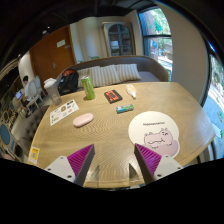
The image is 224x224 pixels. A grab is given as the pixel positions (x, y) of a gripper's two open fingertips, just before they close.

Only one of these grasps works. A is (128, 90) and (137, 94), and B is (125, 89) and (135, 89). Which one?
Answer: B

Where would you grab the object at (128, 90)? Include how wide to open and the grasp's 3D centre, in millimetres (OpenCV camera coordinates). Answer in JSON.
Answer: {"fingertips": [[126, 92], [137, 91]], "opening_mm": 78, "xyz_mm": [126, -127, 544]}

